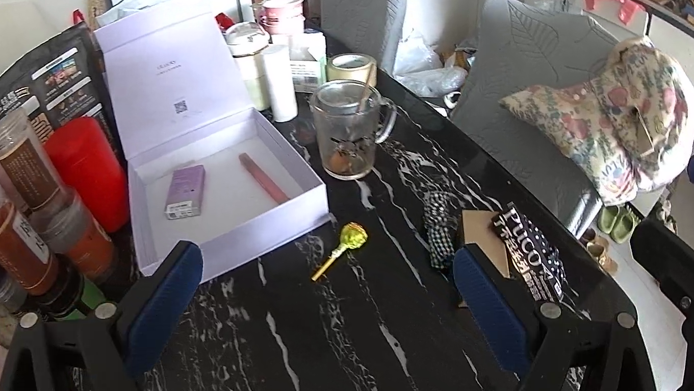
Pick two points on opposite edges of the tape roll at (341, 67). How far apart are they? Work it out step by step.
Physical span: about 10.3 cm
Opposite edges: (326, 64), (376, 71)
Span in the image = sqrt((376 - 326)^2 + (71 - 64)^2) = 50 px
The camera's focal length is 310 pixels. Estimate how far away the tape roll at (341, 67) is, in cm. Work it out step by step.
Distance = focal length * physical span / span in the image = 310 * 10.3 / 50 = 63.9 cm
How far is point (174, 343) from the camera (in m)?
0.252
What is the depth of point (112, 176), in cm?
35.8
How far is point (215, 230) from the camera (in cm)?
36.9
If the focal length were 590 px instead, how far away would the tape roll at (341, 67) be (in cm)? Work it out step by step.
Distance = focal length * physical span / span in the image = 590 * 10.3 / 50 = 121.5 cm
